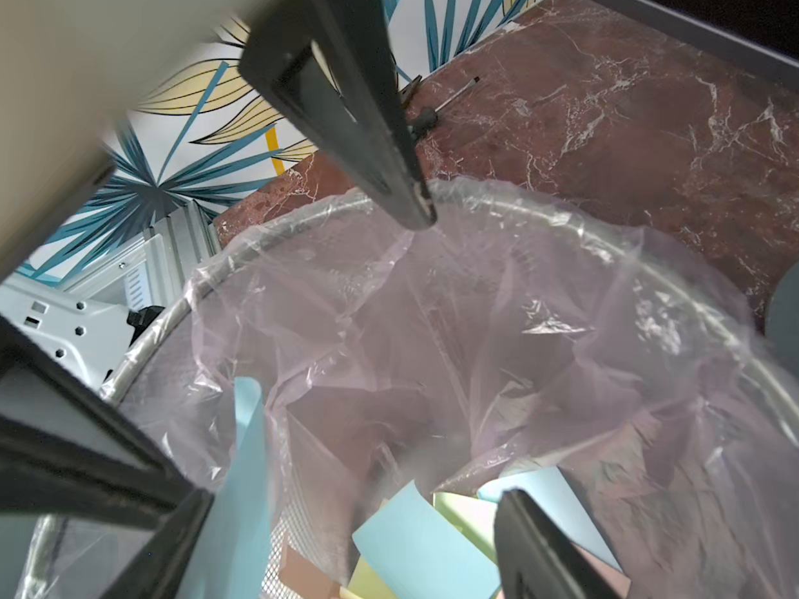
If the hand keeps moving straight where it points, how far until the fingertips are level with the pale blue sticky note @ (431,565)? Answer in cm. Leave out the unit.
8.5

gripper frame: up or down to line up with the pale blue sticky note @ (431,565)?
down

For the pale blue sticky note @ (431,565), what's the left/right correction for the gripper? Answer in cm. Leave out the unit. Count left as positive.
-4.2

